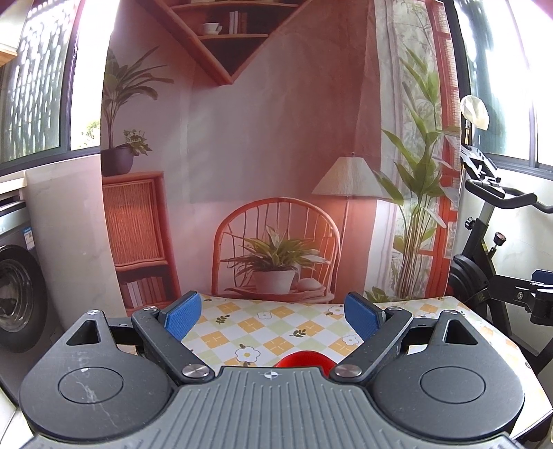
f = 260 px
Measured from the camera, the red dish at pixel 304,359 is 45.9 centimeters away.
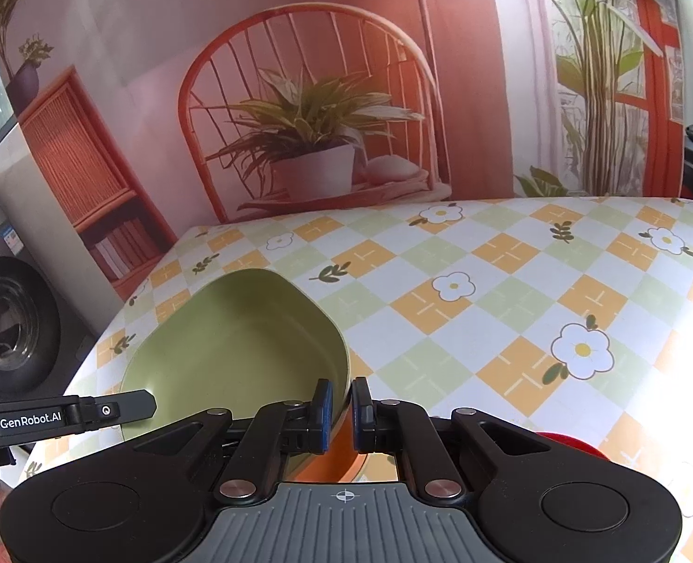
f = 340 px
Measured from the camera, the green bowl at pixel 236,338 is 19.7 centimeters away.
